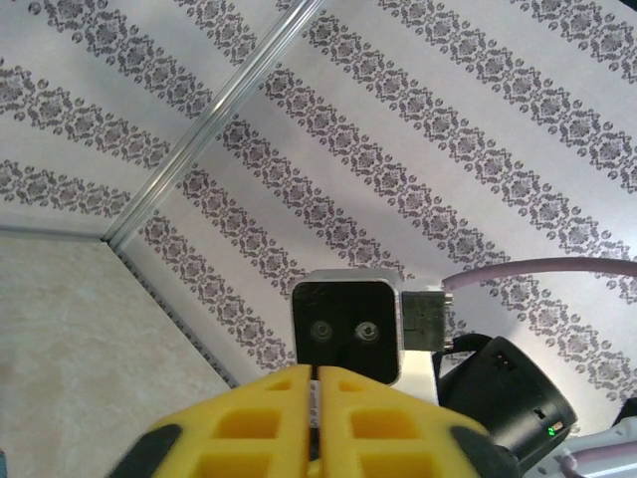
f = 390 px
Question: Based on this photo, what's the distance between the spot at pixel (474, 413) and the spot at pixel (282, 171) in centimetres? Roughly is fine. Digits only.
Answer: 64

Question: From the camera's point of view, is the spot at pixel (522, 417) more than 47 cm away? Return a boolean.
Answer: False

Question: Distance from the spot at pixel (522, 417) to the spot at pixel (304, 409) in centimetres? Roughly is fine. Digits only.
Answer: 17

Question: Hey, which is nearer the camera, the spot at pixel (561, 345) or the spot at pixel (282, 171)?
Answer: spot at pixel (561, 345)

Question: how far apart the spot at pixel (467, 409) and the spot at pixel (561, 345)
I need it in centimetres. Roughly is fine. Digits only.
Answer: 57

